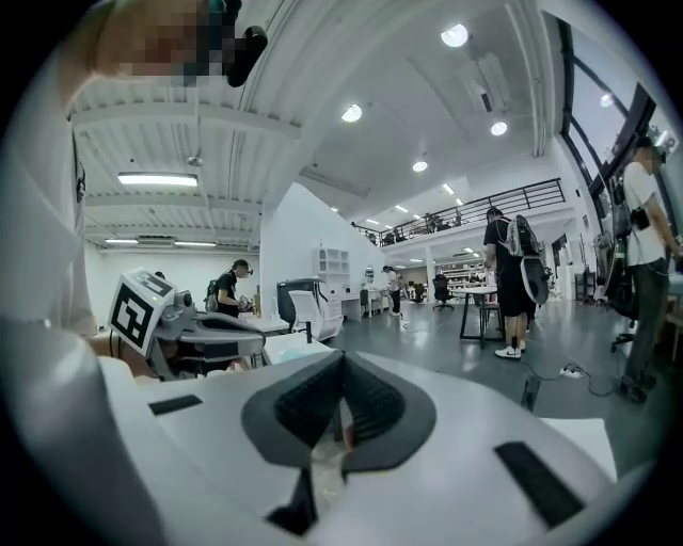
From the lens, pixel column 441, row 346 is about 201cm away.
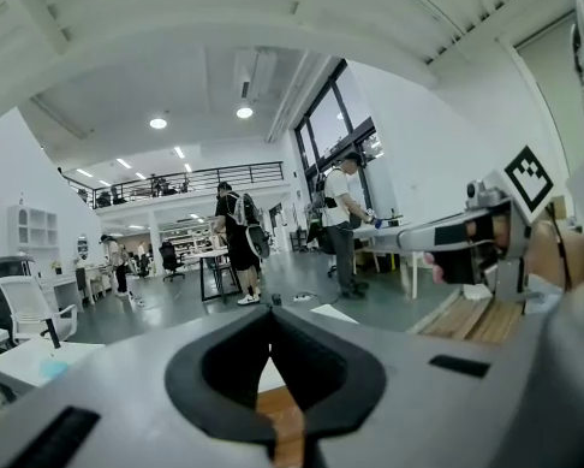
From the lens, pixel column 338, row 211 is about 202cm away.
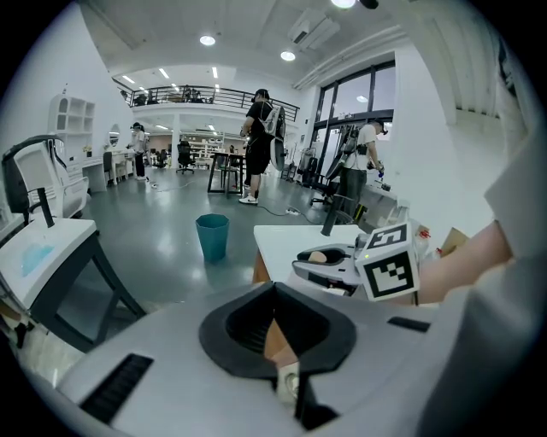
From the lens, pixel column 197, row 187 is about 258cm away.
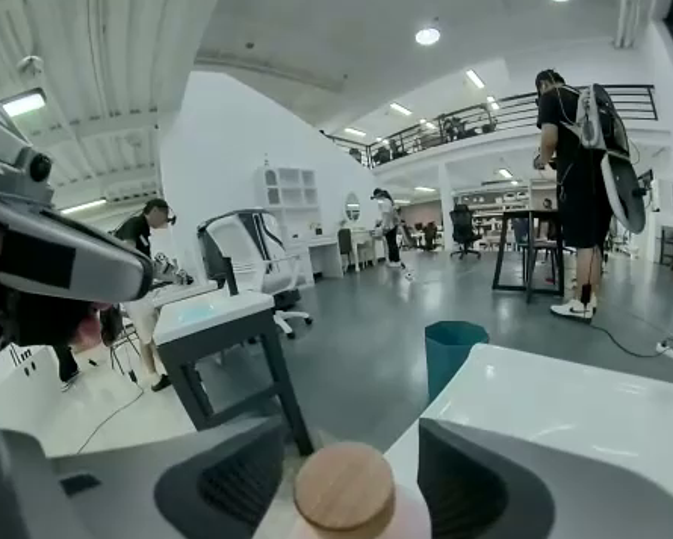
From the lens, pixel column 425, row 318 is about 165cm away.
